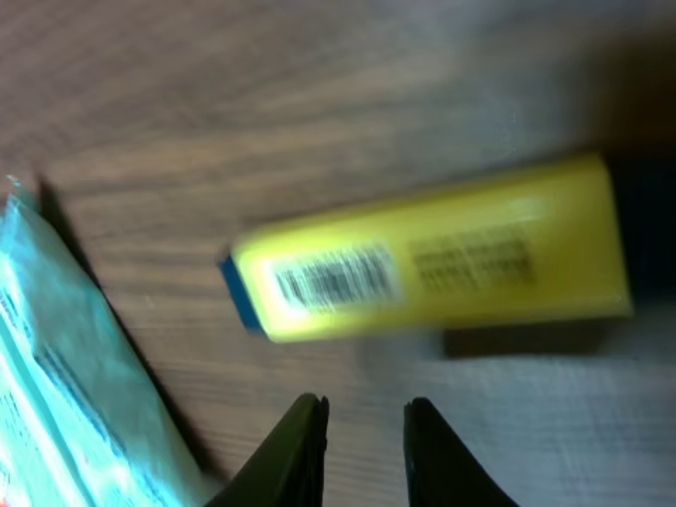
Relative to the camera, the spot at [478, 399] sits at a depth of 0.11 metres.
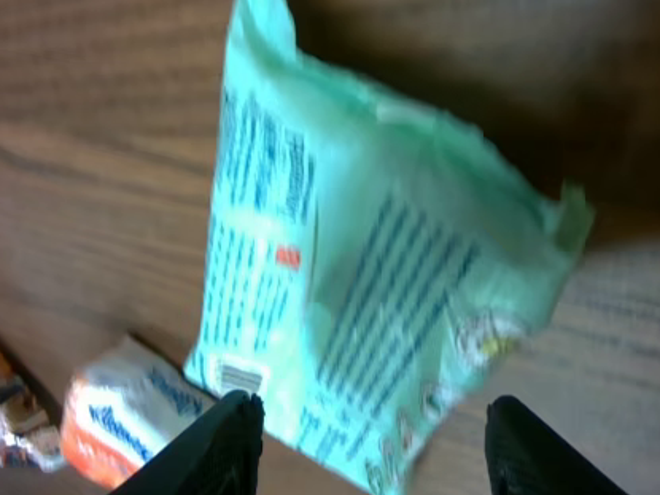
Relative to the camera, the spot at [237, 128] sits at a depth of 0.10 metres.
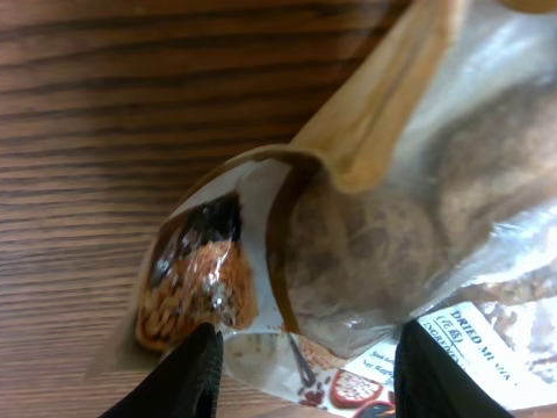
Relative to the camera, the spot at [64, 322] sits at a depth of 0.13 metres.
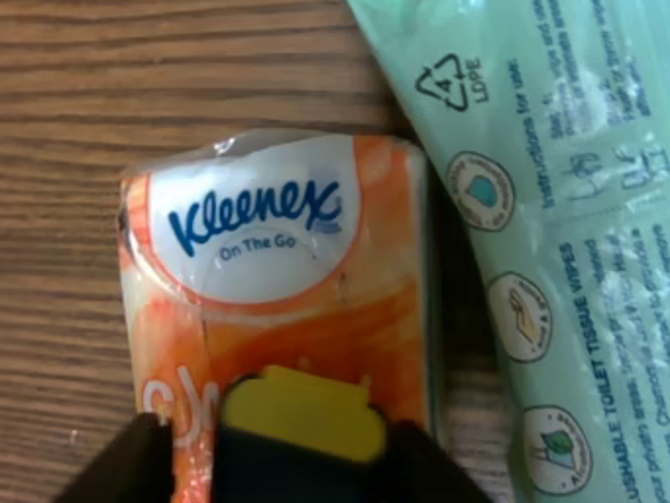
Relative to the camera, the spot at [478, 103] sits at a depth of 0.10 metres.
